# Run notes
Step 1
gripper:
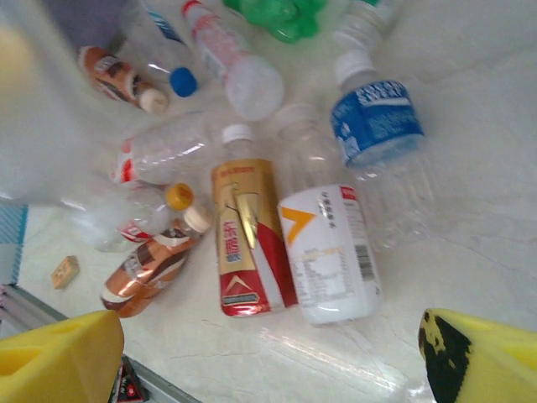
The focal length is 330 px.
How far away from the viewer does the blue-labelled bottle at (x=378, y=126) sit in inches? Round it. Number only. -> 9
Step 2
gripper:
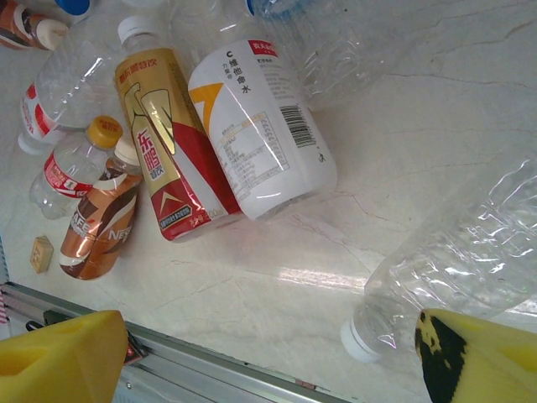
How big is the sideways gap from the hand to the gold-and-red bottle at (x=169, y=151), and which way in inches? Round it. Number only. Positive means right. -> -3
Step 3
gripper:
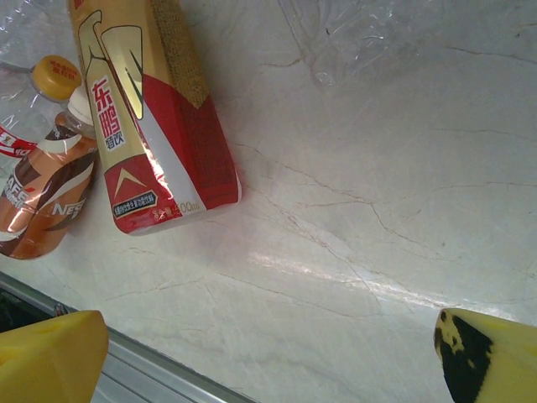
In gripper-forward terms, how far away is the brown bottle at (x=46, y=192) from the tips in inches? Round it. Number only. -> 7
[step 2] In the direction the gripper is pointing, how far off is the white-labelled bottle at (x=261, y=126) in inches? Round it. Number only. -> 5
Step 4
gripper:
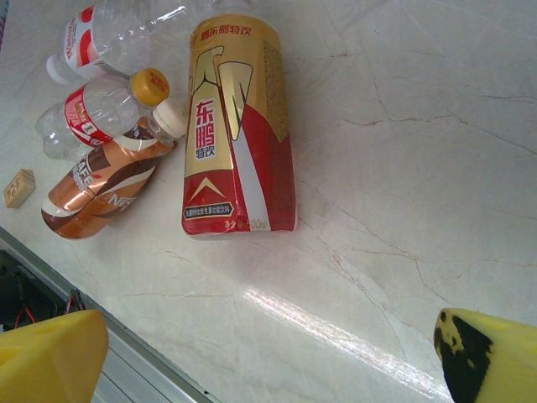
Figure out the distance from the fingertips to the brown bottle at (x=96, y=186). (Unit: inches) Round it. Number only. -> 10
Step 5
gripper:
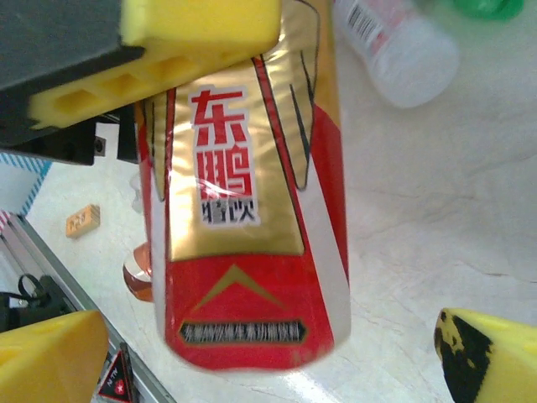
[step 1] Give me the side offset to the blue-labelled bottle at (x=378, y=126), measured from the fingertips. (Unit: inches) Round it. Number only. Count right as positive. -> +3
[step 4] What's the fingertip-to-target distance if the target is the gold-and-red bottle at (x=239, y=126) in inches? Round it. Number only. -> 5
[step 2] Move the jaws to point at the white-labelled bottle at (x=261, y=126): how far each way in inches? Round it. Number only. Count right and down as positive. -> (+0, -1)
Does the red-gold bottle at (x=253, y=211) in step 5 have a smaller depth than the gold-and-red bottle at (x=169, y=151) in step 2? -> Yep.
